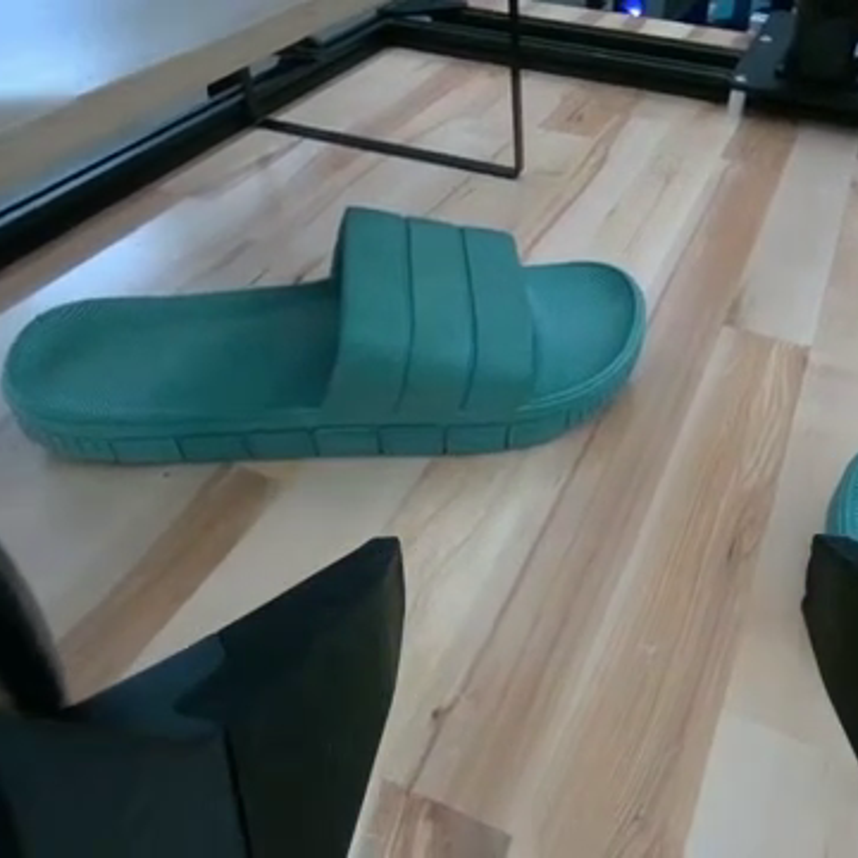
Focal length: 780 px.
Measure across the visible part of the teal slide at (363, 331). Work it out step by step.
Real size ≈ 25.5 cm
Opposite edges: (16, 344), (645, 322)
Size in the image = √((645 − 16)² + (344 − 322)²) = 629 px
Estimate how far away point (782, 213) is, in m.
0.476
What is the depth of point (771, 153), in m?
0.536
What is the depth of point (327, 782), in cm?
7.8
